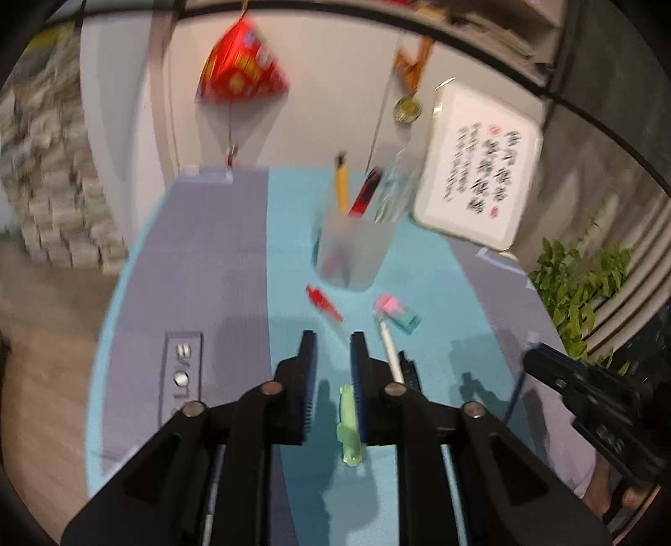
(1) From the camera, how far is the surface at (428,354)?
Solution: The camera sees the surface at (428,354) at a depth of 233 mm.
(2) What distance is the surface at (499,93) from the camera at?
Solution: Judging by eye, the surface at (499,93) is 470 mm from the camera.
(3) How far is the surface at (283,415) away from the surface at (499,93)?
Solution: The straight-line distance between the surface at (283,415) and the surface at (499,93) is 819 mm.
